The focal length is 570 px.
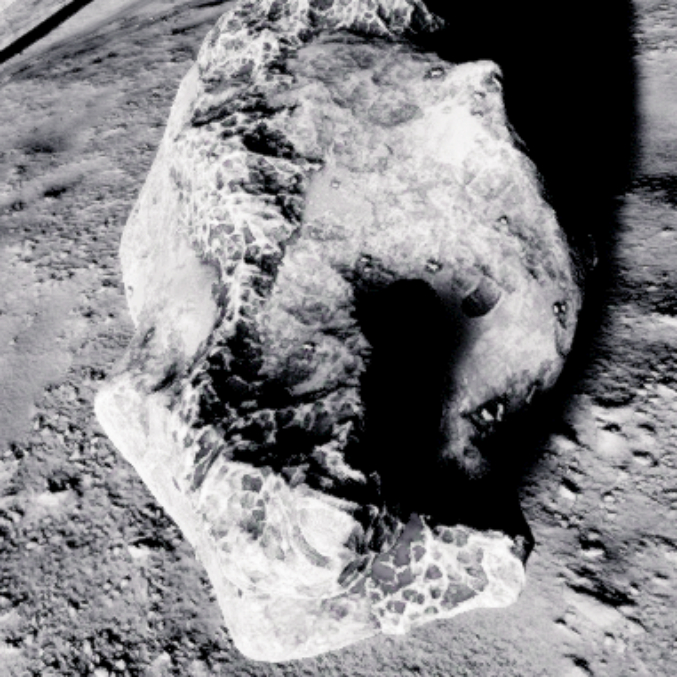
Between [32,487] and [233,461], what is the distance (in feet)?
5.20

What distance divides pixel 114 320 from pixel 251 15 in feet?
6.03

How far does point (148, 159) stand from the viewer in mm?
4562

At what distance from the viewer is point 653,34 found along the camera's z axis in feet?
12.3

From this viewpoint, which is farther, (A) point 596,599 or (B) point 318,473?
(A) point 596,599

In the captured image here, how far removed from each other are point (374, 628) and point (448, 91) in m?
1.81

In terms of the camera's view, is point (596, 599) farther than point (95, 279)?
No

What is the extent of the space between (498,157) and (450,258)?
0.43 metres

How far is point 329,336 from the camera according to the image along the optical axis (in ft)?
5.55

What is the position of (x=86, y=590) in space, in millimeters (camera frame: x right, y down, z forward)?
(-953, 934, 2122)

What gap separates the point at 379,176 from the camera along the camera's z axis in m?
2.04

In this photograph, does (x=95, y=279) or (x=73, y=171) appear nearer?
(x=95, y=279)

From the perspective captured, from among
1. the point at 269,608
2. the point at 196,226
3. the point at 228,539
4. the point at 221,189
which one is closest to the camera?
the point at 228,539

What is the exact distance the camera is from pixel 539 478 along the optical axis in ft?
6.75

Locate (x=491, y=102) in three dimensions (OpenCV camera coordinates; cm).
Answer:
(55, -87, 210)

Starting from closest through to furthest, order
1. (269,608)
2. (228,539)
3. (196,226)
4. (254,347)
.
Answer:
(228,539) → (269,608) → (254,347) → (196,226)

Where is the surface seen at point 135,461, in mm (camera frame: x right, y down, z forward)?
(-763, 450, 2089)

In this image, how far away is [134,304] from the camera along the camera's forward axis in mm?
2681

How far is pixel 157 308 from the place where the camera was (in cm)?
216

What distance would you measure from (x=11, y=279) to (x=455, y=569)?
3.57 metres

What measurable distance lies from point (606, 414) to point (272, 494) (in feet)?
4.41

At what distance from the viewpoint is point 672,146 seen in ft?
9.85

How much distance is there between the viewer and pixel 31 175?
507cm
